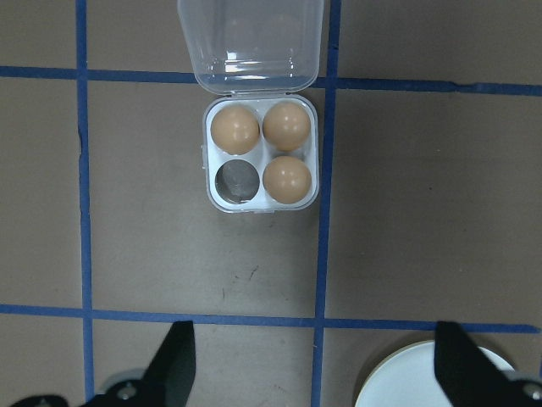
- the brown egg at [286, 175] physical width (m): 0.041
